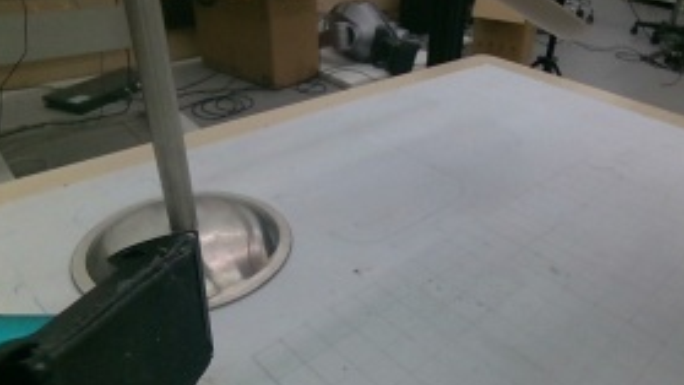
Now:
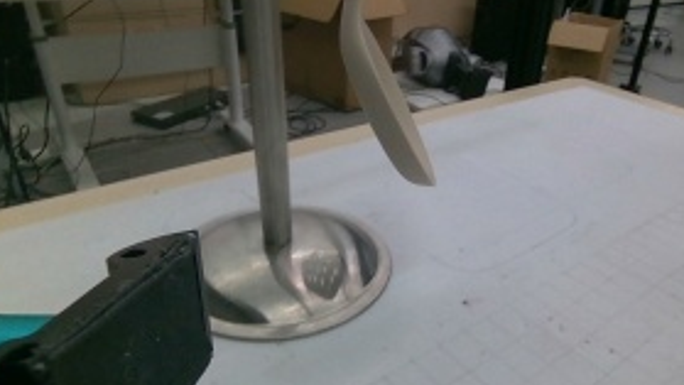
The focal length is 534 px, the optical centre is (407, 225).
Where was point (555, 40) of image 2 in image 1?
[480, 13]
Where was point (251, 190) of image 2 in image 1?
[160, 178]
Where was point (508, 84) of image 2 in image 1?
[430, 60]
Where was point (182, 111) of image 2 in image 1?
[100, 94]
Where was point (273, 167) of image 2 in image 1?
[171, 158]
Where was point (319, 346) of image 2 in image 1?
[223, 317]
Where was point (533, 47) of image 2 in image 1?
[452, 23]
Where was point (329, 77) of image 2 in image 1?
[255, 54]
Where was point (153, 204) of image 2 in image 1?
[62, 197]
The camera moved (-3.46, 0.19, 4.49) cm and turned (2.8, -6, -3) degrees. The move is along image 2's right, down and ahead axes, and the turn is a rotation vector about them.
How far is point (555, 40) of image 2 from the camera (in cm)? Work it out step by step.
In image 1: (480, 13)
Lens distortion: small
With the camera's turn undone = (480, 13) rotated by (-2.8, 6, 3) degrees = (547, 44)
Shift in x = 547 - 555 = -8 px, too small to triangulate
Depth ≈ 267.8 cm
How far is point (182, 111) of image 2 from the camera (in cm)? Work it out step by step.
In image 1: (100, 94)
Lens distortion: small
With the camera's turn undone = (100, 94) rotated by (-2.8, 6, 3) degrees = (179, 114)
Shift in x = 179 - 182 = -3 px, too small to triangulate
Depth ≈ 218.0 cm
